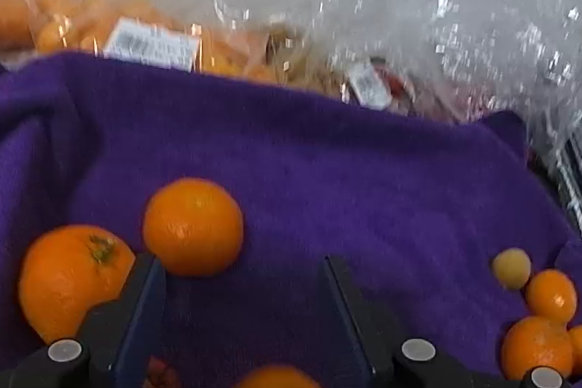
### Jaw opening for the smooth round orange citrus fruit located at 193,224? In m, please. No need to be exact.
Approximately 0.04 m.

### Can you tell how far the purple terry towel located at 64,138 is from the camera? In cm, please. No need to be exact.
Approximately 19 cm.

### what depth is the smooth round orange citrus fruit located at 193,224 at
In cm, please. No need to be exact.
Approximately 16 cm.

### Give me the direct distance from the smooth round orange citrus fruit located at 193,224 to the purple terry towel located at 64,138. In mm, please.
Approximately 71 mm.

